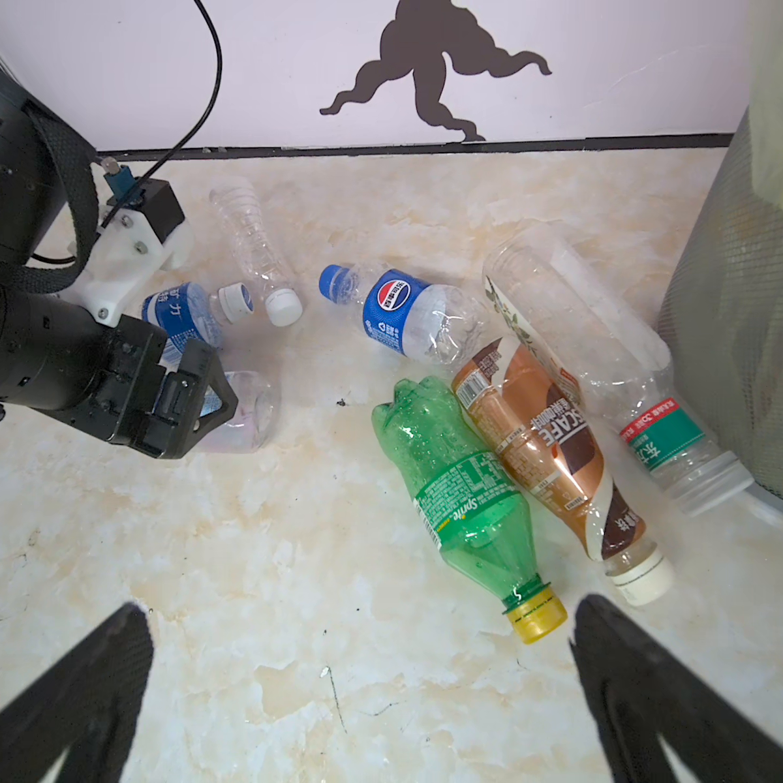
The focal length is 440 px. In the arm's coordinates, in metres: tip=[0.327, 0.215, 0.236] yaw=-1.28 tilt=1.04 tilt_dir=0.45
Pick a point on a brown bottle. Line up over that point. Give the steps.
Brown bottle: pixel (545, 441)
Spot straight below the gripper: (444, 649)
Gap right in the picture ≈ 0.076 m
Gap up in the picture ≈ 0.098 m
Picture right, in the arm's axes = (cos(yaw), sin(yaw)) = (cos(-1.28), sin(-1.28)) = (0.287, -0.958)
Picture up, in the arm's axes = (-sin(yaw), cos(yaw)) = (0.958, 0.287)
Move = gap right * picture right + gap up * picture up = 0.076 * (0.287, -0.958) + 0.098 * (0.958, 0.287) = (0.116, -0.045) m
Goal = tip + move = (0.327, 0.215) + (0.116, -0.045) = (0.443, 0.170) m
Distance to move = sqrt(0.116^2 + (-0.045)^2) = 0.124 m
Lined up before moving (within 0.02 m)? 0.124 >= 0.02, so no
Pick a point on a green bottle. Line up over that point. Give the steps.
Green bottle: pixel (457, 488)
Spot straight below the gripper: (444, 649)
Gap right in the picture ≈ 0.021 m
Gap up in the picture ≈ 0.075 m
Picture right, in the arm's axes = (cos(yaw), sin(yaw)) = (cos(-1.28), sin(-1.28)) = (0.287, -0.958)
Picture up, in the arm's axes = (-sin(yaw), cos(yaw)) = (0.958, 0.287)
Move = gap right * picture right + gap up * picture up = 0.021 * (0.287, -0.958) + 0.075 * (0.958, 0.287) = (0.078, 0.001) m
Goal = tip + move = (0.327, 0.215) + (0.078, 0.001) = (0.405, 0.216) m
Distance to move = sqrt(0.078^2 + 0.001^2) = 0.078 m
Lined up before moving (within 0.02 m)? 0.078 >= 0.02, so no
